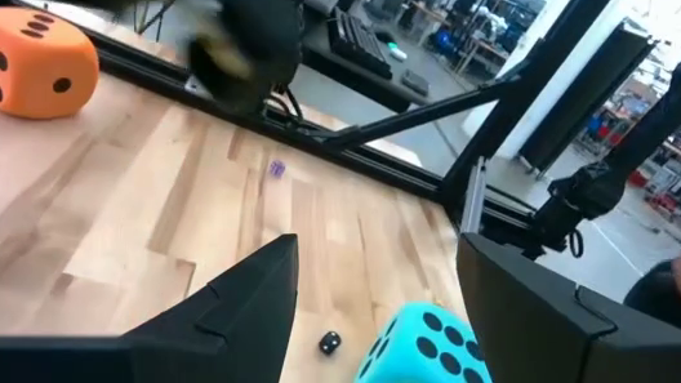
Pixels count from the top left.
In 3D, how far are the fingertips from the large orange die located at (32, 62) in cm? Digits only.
41
